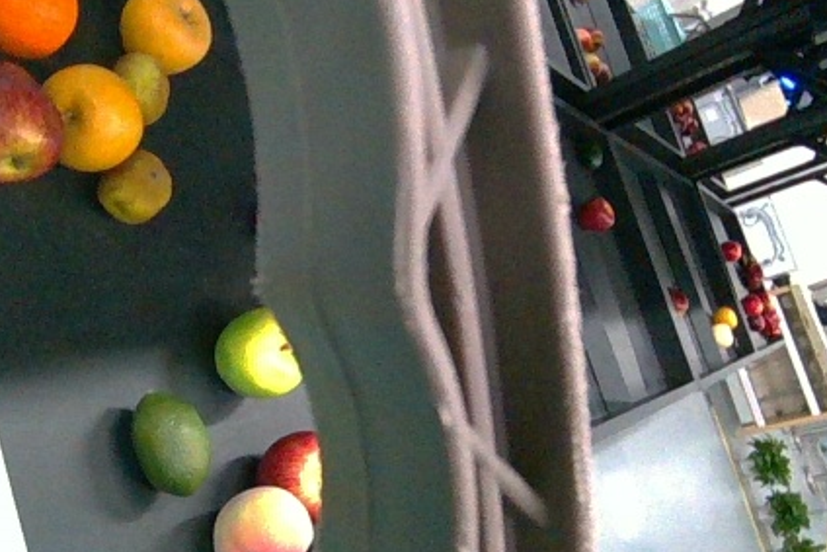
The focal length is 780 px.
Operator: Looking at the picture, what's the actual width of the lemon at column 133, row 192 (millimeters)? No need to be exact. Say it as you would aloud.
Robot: Sixty millimetres
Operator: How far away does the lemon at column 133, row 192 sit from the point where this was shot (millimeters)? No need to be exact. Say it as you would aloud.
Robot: Six hundred twenty millimetres
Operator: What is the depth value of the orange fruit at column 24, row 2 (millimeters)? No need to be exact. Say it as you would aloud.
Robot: Five hundred seventy-five millimetres
